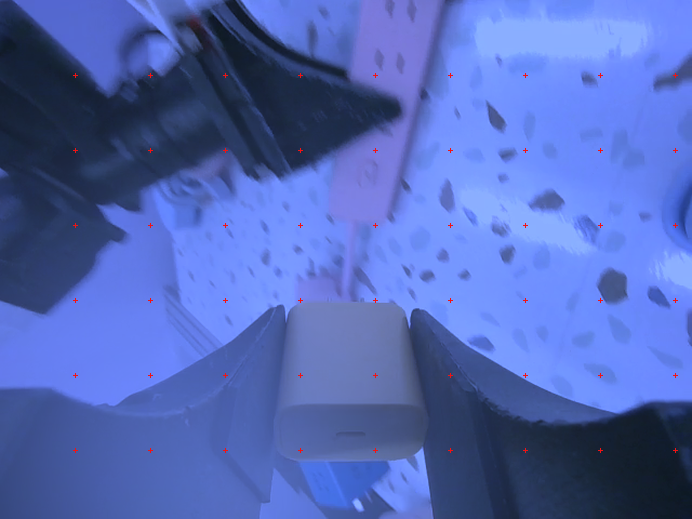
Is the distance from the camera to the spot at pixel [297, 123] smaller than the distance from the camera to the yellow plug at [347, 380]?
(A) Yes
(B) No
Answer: B
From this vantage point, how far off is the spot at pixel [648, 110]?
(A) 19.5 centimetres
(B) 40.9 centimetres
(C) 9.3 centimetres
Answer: A
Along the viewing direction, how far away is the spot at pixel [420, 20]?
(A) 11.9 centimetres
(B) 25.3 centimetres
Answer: B
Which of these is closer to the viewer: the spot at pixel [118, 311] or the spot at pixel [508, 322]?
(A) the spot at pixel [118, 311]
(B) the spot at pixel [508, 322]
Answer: B
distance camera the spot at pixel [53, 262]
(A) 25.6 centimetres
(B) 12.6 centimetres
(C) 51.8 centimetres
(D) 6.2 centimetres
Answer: A
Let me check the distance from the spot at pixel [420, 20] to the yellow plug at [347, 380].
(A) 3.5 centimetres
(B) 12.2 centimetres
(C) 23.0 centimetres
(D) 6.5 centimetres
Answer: C
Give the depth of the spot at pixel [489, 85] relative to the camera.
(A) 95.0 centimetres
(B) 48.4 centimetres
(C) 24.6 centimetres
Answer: C
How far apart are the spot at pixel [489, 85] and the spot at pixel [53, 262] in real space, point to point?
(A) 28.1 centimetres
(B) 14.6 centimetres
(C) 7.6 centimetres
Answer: A
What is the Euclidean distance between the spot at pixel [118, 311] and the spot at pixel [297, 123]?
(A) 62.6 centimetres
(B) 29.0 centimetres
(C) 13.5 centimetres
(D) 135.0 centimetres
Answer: A
